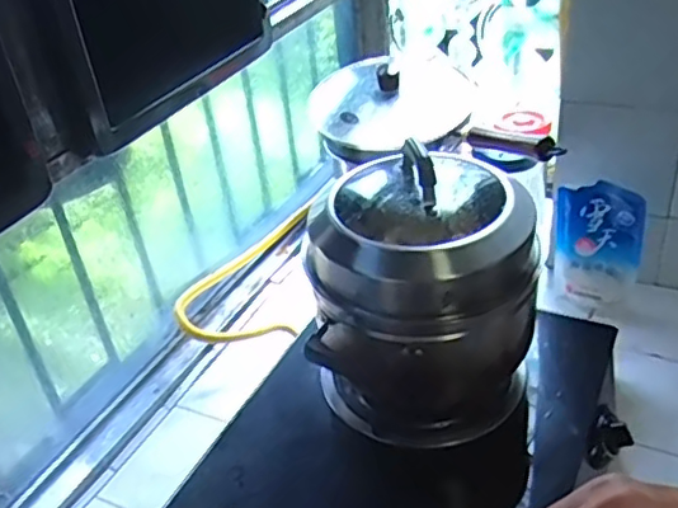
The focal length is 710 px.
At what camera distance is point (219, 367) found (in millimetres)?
933

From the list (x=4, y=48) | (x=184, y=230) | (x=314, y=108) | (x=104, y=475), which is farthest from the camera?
(x=314, y=108)

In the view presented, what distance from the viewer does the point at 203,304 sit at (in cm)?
103.2

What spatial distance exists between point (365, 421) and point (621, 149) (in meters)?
0.481

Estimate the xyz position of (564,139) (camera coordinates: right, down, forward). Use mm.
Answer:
(307, -157, 975)

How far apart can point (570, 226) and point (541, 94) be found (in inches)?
15.46

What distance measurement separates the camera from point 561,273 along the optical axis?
0.965 meters

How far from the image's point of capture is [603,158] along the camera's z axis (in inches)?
37.12

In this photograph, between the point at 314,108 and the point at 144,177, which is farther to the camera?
the point at 314,108

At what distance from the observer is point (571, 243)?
36.77 inches

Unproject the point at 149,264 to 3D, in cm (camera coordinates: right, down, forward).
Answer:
(-26.1, 1.5, 98.2)

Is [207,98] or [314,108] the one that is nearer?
[207,98]

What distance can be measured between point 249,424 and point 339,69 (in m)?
0.735

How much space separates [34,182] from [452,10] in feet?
2.613

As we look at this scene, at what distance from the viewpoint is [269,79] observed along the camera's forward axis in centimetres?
117.8

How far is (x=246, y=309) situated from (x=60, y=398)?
28.1 centimetres

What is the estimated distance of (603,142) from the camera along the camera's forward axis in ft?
3.029

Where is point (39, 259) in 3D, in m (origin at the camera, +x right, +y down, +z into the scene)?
(-0.350, 0.007, 0.836)

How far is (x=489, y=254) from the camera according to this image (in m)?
0.691

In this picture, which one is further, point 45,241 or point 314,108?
point 314,108

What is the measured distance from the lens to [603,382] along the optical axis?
0.798 m

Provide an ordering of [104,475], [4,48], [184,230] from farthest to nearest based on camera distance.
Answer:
[184,230], [104,475], [4,48]

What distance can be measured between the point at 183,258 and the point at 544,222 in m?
0.534
